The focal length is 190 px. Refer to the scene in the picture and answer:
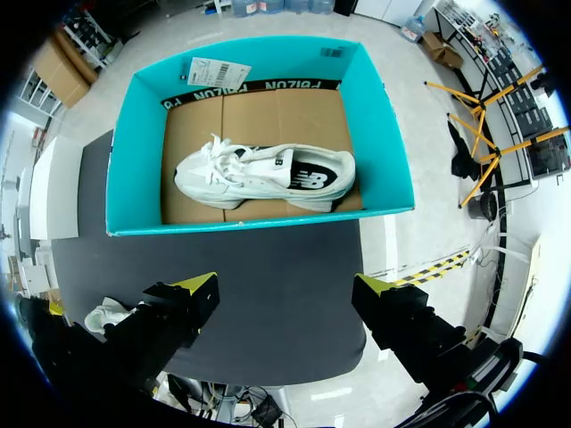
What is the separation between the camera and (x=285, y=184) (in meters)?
0.231

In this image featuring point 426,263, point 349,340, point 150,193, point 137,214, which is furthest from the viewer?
point 426,263

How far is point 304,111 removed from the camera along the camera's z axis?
34.4 cm

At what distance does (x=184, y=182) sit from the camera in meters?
0.269

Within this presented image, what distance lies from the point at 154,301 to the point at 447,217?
1.766 metres

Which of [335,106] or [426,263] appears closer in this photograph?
[335,106]

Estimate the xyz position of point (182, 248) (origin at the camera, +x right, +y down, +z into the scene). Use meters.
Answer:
(-0.205, 0.074, 0.325)

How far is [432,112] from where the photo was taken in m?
1.211

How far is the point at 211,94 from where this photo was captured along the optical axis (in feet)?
1.071

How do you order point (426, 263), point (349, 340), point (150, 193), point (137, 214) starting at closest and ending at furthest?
point (137, 214), point (150, 193), point (349, 340), point (426, 263)

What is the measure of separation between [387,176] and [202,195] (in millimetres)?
274

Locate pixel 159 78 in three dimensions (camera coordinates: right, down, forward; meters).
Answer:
(-0.237, -0.245, 0.223)

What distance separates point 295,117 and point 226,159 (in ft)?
0.589

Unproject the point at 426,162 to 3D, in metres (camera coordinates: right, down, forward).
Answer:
(1.105, -0.380, 1.173)

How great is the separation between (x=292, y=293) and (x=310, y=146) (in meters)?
0.256

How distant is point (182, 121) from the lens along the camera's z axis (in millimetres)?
332

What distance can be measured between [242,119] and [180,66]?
0.169 meters

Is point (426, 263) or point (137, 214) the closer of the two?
point (137, 214)

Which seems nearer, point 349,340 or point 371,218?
point 349,340

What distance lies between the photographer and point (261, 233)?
0.332 metres

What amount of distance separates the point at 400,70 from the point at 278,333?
7.204 feet

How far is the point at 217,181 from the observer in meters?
0.246

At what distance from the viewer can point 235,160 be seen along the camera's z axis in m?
0.246
